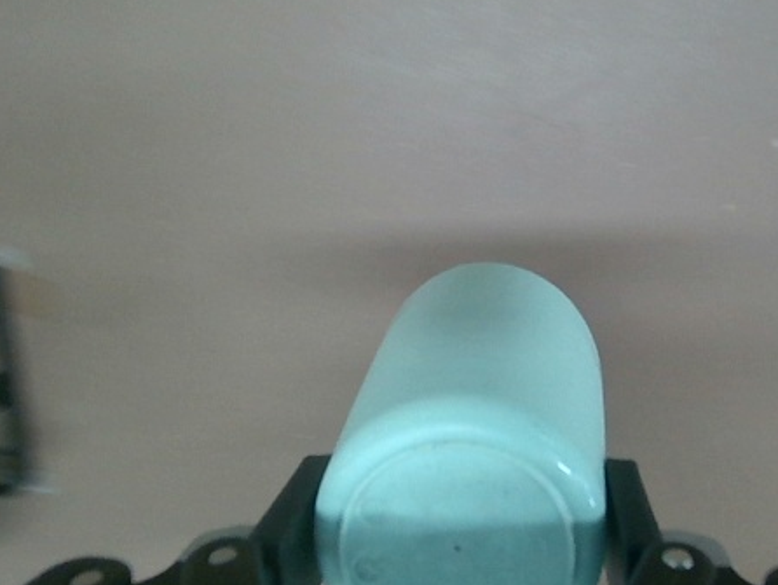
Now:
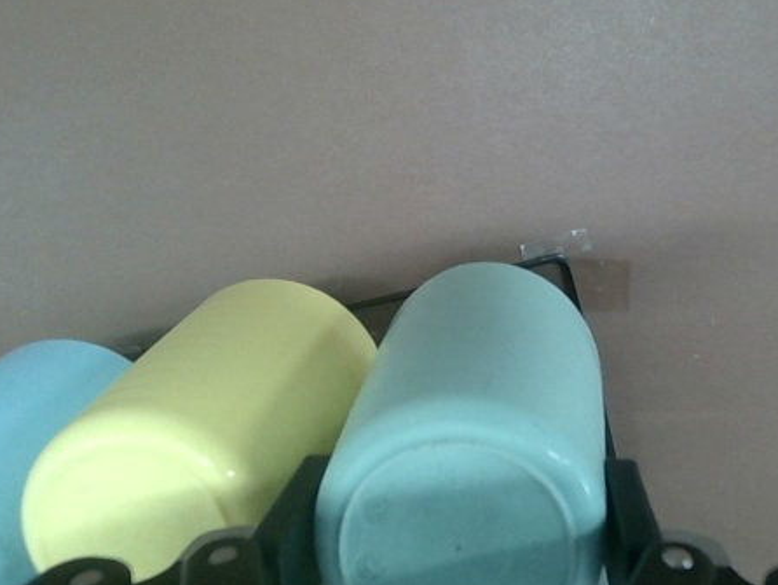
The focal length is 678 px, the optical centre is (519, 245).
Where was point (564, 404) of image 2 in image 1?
moved
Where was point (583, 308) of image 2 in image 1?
[21, 317]
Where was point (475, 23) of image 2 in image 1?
out of view
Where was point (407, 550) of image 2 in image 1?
moved
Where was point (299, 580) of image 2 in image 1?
on the gripper
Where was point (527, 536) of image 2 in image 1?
moved
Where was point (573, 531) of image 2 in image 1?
moved
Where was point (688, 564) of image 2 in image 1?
on the gripper
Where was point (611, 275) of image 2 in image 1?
[44, 295]
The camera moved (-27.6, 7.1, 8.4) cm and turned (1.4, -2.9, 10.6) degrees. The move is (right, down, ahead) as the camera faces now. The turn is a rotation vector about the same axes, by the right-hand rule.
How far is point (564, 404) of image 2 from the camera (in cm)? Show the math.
Same point in image 1: it moved, so can't triangulate
Estimated depth ≈ 14.0 cm
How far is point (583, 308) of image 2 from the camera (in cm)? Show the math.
Same point in image 1: (21, 317)
Lens distortion: small
Corrected for the turn = (21, 317) rotated by (-1.4, 2.9, -10.6) degrees = (92, 416)
Parallax in x = 92 - 583 = -491 px
Pixels from centre = 92 - 519 = -427 px
Depth = (focal length * move right - pixels from centre * move ahead) / parallax = (678 * (-27.6) - (-427) * 8.4) / (-491) = (-18712.8 - (-3586.8)) / (-491) = -15126 / (-491) = 30.8 cm
